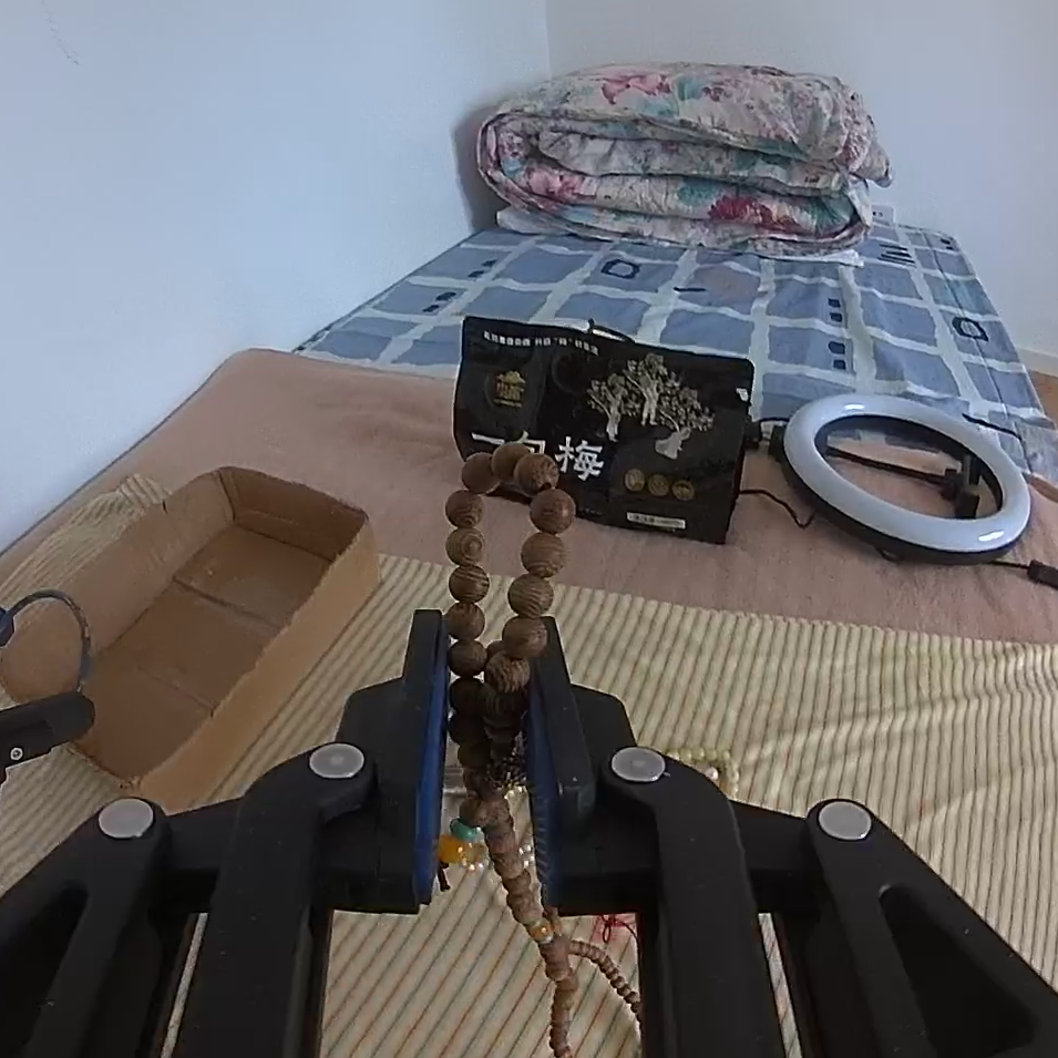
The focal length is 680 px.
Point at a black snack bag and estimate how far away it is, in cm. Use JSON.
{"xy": [642, 429], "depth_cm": 50.8}
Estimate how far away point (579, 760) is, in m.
0.08
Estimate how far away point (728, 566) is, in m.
0.49
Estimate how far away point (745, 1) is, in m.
1.22
